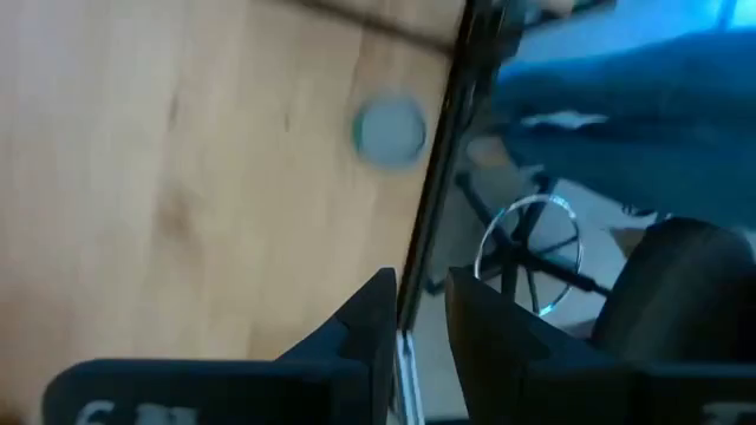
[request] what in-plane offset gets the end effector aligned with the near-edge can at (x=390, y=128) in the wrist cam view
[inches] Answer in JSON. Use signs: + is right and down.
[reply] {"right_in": -0.1, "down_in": -0.4}
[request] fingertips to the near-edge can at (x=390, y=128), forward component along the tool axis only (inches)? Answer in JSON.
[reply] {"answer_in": 11.1}
